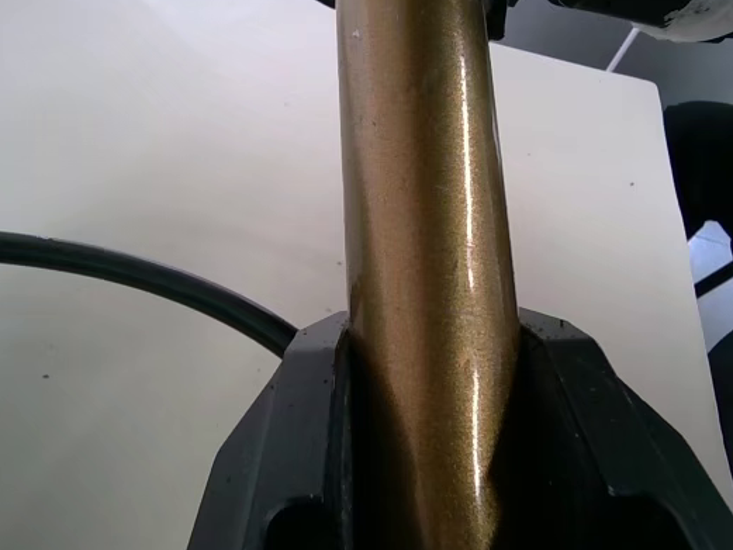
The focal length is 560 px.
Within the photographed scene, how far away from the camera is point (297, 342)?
0.261ft

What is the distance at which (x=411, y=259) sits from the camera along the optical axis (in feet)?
0.252

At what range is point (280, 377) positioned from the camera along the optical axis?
70 millimetres

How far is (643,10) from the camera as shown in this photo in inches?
4.69

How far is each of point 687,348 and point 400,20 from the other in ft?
0.709

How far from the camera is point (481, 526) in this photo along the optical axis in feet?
0.214

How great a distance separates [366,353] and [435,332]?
0.011m

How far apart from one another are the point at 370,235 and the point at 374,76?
1.01 inches

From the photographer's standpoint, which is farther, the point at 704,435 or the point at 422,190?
the point at 704,435

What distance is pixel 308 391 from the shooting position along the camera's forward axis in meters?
0.066

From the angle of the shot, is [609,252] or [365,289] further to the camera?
[609,252]

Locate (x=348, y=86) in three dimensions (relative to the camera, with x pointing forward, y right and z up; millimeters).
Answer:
(91, -3, 31)

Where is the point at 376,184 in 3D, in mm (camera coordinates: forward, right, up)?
(82, 2, 13)

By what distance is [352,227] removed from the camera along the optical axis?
3.35 inches

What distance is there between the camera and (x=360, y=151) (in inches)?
3.37

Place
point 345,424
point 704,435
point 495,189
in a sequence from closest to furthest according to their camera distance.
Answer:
point 345,424
point 495,189
point 704,435

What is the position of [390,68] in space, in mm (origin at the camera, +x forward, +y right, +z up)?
(85, 4, 32)

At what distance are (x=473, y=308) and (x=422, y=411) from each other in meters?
0.015

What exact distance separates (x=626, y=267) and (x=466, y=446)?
9.53 inches

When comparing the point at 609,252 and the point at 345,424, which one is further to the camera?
the point at 609,252

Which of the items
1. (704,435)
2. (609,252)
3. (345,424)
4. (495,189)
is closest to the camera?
(345,424)

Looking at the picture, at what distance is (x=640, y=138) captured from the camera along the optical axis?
1.293ft

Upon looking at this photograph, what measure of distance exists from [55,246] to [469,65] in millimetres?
93
